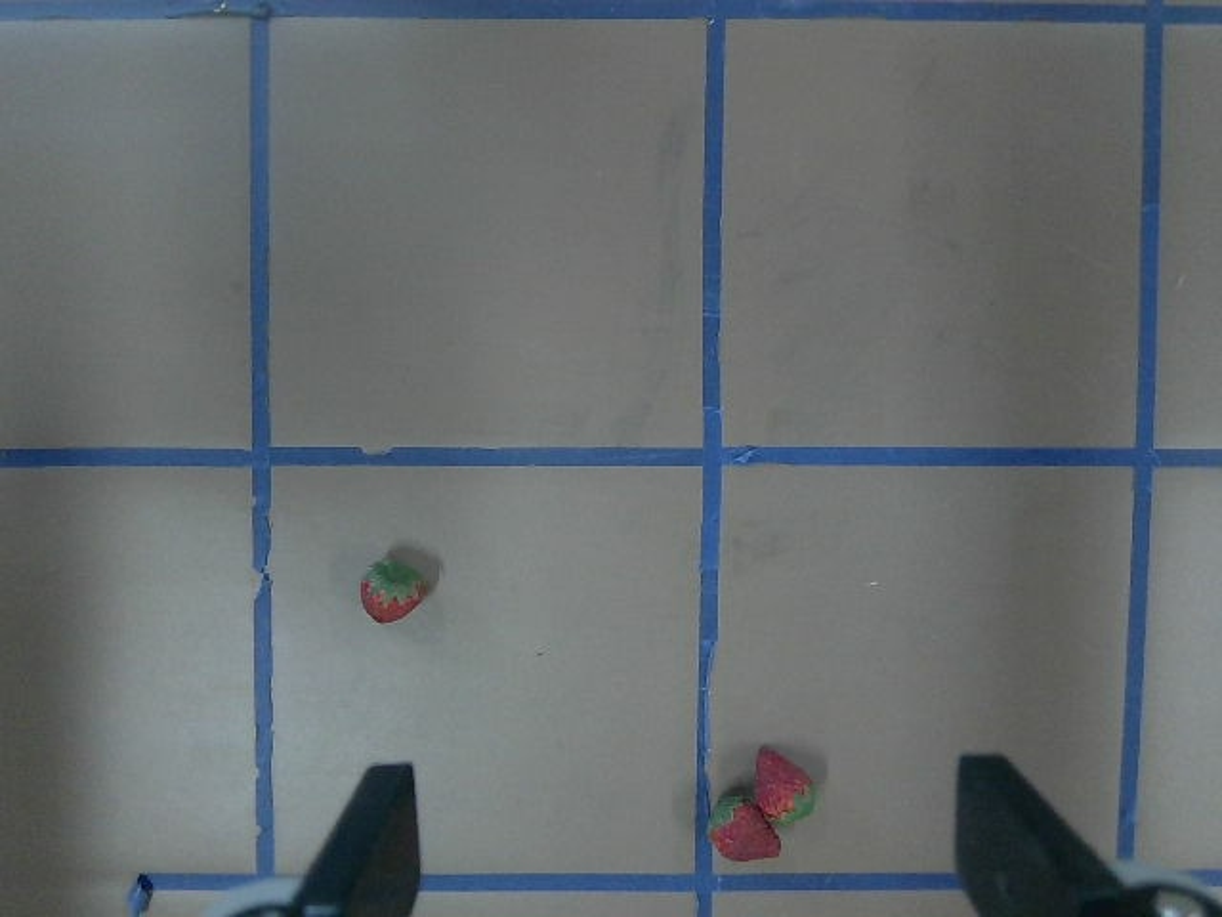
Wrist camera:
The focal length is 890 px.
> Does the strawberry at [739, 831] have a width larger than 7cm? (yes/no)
no
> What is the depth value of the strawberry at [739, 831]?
Roughly 18.4in from the viewpoint.
